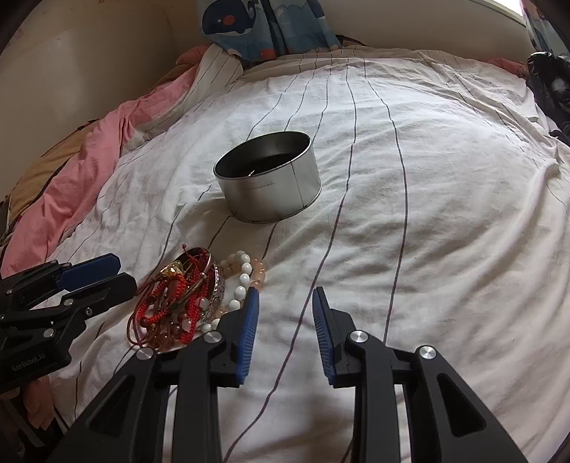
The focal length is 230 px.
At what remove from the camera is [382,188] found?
18.4 centimetres

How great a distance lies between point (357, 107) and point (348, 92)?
121 mm

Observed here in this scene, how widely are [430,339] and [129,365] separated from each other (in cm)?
14.7

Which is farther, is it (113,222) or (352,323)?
(113,222)

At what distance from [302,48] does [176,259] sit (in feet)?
3.08

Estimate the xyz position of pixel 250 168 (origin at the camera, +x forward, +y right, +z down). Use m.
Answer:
(0.249, -0.038, -0.072)

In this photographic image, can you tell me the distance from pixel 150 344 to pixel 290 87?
0.63 m

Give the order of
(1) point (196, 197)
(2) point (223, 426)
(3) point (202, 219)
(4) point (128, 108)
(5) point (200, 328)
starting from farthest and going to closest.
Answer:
(4) point (128, 108)
(1) point (196, 197)
(3) point (202, 219)
(5) point (200, 328)
(2) point (223, 426)

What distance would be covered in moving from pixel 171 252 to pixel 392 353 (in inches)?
7.76

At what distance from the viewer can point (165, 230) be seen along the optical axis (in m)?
0.21

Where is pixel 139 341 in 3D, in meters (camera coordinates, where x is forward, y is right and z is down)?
(0.131, -0.110, 0.082)

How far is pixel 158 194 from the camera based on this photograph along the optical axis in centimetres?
26.4

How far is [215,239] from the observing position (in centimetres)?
20.3

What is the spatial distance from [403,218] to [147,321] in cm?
20.9

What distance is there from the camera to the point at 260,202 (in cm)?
18.9

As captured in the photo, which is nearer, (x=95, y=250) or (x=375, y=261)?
(x=375, y=261)

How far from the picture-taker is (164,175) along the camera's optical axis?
0.959 feet

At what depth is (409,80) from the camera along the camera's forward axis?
44.7cm

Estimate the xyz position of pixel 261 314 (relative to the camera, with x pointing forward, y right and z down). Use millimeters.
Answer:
(146, -16, 56)

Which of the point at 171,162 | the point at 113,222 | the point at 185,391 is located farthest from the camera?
the point at 171,162

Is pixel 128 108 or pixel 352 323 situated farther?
pixel 128 108

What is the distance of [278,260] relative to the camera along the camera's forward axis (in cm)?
17.2

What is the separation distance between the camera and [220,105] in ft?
1.85
